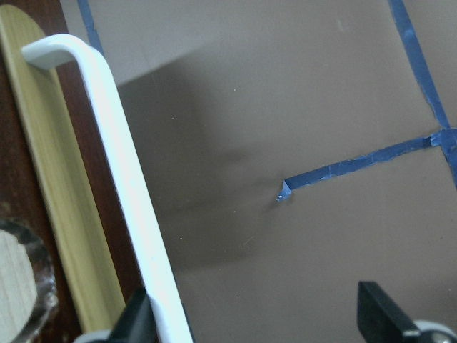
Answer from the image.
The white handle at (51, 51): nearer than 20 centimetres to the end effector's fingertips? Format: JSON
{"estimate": true}
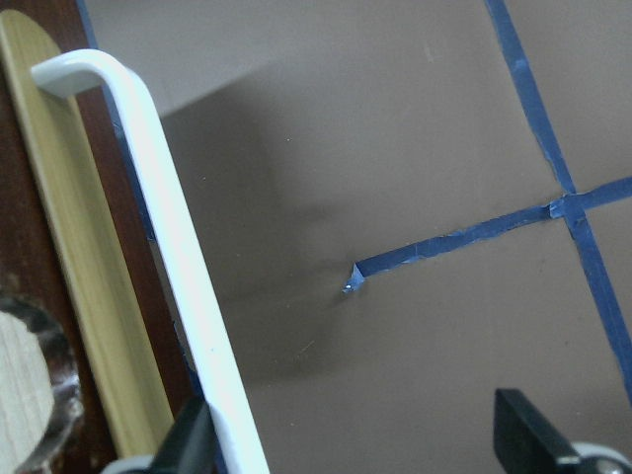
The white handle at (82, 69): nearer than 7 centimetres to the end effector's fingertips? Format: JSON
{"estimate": false}
